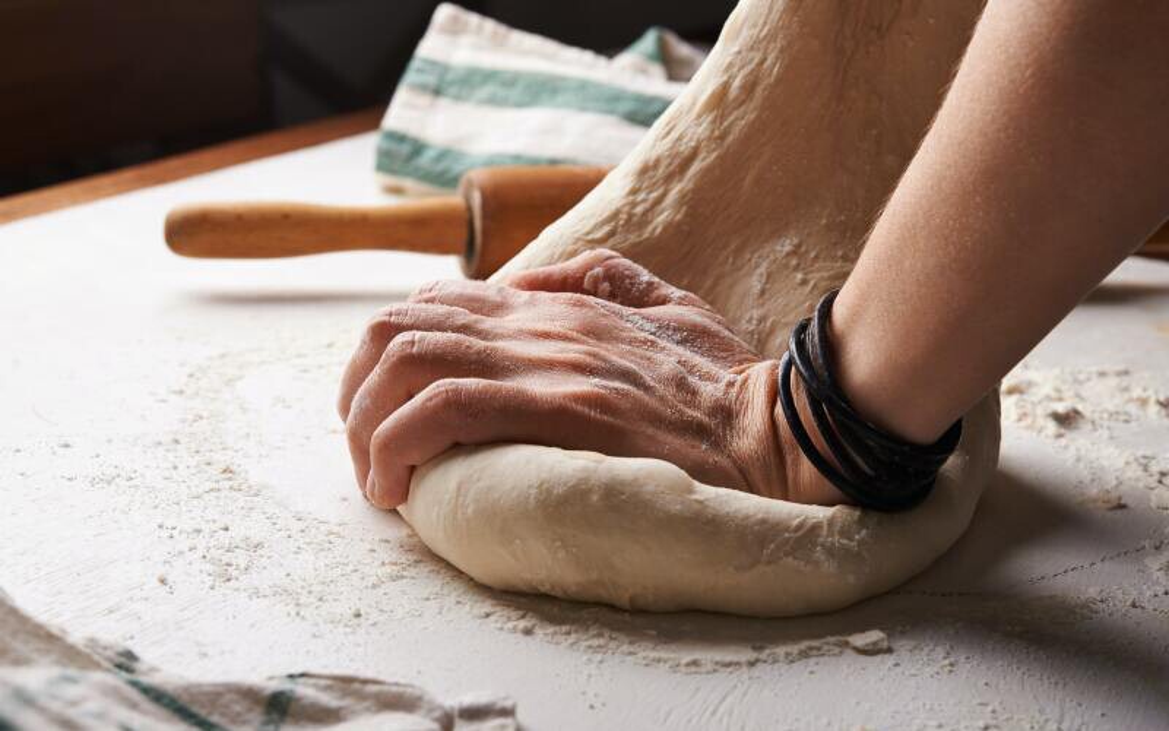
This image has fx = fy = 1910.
Q1. I'm about to grab the black bracelet at 849,433. How wide is it?
A1. 5.9 cm

Q2. Camera distance of the black bracelet at 849,433?
A2. 54.9 cm

Q3. Is it the round dough ball or the wooden rolling pin at 393,227 that's closer to the camera?
A3. the round dough ball

